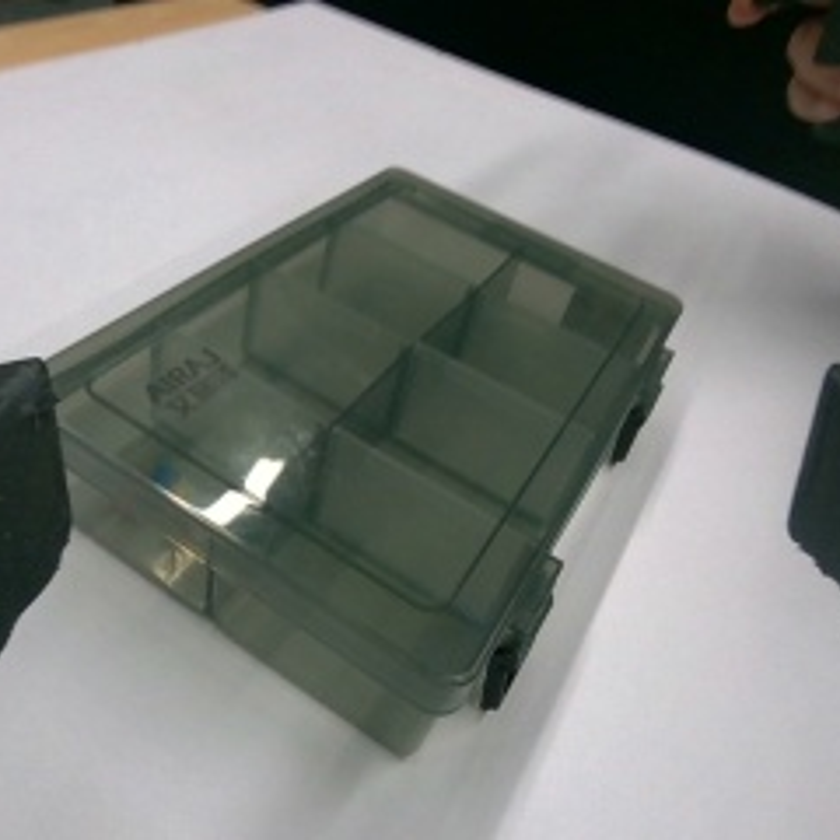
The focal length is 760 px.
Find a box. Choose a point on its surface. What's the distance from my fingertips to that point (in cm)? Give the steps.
Where the fingertips would meet: pixel (443, 463), depth ≈ 11.2 cm
Box: pixel (344, 421), depth ≈ 21.9 cm
Ahead = object depth - fingertip depth = 21.9 - 11.2 = 10.7 cm
Right of the fingertips ≈ -1.8 cm
Down from the fingertips ≈ -0.6 cm
Distance = √(ahead² + right² + down²) = √(10.7² + (-1.8)² + (-0.6)²) = 10.9 cm
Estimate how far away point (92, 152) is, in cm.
37.8
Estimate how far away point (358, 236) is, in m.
0.291
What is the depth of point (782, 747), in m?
0.209
